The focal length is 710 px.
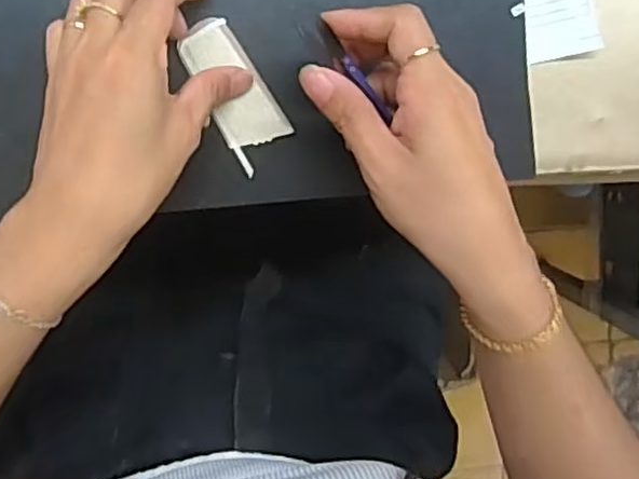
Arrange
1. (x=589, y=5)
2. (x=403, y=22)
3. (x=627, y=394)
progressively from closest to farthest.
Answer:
(x=403, y=22), (x=589, y=5), (x=627, y=394)

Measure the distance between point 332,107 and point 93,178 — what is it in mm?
109

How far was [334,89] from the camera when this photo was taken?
0.314 m

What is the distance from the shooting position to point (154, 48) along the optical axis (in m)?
0.296

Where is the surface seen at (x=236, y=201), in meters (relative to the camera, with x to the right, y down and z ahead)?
(-0.044, -0.022, 0.374)

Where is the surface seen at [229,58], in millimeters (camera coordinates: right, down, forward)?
(-47, -95, 357)

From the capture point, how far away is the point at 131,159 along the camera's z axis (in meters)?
0.299

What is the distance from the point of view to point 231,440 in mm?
410

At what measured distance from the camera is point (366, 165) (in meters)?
0.312

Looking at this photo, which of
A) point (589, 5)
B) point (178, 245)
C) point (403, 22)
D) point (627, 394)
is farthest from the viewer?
point (627, 394)

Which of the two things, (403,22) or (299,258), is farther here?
(299,258)

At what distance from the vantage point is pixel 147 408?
422 mm

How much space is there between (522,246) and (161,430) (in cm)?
22.5

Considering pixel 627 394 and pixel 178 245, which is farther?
pixel 627 394

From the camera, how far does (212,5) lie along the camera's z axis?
354 millimetres

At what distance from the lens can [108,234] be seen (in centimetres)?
30.2

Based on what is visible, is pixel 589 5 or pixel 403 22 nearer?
pixel 403 22

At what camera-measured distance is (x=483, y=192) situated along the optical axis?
309mm

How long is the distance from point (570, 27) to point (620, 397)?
1046mm

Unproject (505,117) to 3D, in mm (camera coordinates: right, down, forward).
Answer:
(103, -69, 387)

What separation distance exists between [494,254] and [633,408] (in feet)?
3.741

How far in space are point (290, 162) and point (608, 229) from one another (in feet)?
2.542

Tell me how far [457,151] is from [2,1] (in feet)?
0.772
